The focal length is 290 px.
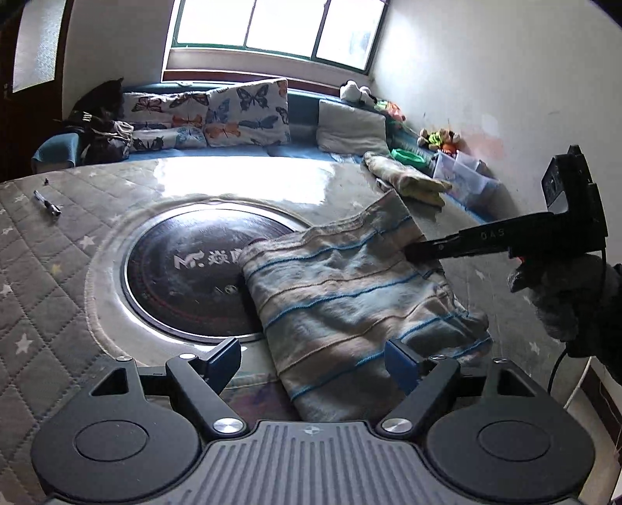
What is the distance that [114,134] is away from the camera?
109.2cm

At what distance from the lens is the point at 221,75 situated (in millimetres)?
1741

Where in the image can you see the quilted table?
(51, 272)

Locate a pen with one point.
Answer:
(48, 202)

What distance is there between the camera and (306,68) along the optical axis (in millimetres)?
2249

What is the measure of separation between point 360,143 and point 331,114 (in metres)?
0.31

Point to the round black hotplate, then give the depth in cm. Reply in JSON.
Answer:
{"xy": [183, 276], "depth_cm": 28.6}

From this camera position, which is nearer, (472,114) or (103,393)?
(103,393)

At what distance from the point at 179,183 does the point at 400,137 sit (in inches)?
87.81

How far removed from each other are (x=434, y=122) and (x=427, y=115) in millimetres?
118

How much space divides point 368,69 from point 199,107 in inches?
81.04

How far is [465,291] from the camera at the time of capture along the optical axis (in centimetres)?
37.7

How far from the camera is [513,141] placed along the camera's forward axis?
144.0 centimetres

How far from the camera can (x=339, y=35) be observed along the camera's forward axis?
220.4 cm

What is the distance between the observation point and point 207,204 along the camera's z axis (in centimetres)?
40.6

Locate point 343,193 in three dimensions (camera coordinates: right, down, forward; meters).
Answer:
(0.059, -0.153, 0.537)

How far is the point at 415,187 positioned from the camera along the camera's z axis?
23.08 inches

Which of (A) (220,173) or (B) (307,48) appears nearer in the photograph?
(A) (220,173)

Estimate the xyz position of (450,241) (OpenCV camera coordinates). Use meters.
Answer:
(0.115, -0.027, 0.221)

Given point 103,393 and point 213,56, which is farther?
point 213,56
